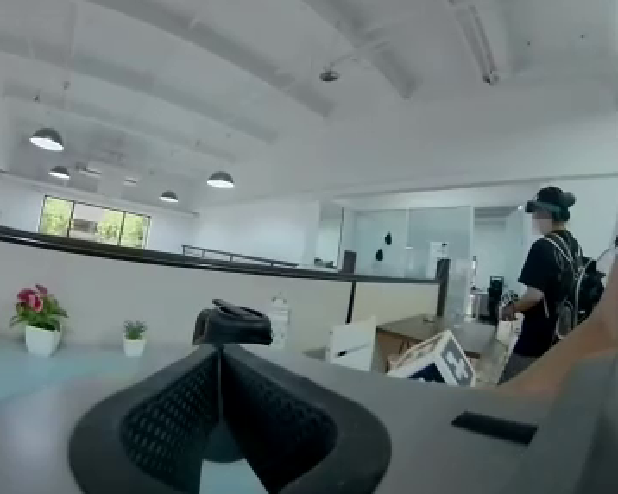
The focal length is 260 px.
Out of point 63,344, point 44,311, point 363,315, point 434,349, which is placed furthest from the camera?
point 363,315

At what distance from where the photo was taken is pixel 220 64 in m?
3.050

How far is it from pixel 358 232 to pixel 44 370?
5765 millimetres

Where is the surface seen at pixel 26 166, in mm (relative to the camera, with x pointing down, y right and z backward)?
(-1625, -5759, -3173)

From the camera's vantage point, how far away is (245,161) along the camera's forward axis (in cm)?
560.0

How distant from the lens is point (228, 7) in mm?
2160

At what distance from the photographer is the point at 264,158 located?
536.9cm

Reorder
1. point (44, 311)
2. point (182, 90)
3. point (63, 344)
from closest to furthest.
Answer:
point (44, 311), point (63, 344), point (182, 90)

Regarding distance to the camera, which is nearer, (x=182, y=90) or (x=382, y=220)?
(x=182, y=90)

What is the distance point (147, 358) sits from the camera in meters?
0.537

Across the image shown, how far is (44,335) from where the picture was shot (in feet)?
1.132

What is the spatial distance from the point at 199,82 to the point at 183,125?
120.9cm

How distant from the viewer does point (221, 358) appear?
0.099m

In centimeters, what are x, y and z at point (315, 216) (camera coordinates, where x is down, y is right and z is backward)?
(-54.6, 11.9, -487.5)

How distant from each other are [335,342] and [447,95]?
410.8 cm

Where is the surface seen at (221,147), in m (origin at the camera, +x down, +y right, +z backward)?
(-2.200, -1.824, -5.252)

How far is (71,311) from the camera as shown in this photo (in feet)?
1.456

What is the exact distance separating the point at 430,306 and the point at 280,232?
10.841ft

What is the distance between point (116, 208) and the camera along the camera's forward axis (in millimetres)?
4586

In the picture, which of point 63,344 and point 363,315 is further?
point 363,315

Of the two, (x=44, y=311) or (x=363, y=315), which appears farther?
(x=363, y=315)

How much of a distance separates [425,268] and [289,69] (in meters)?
4.136

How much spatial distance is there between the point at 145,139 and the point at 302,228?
380.0 centimetres
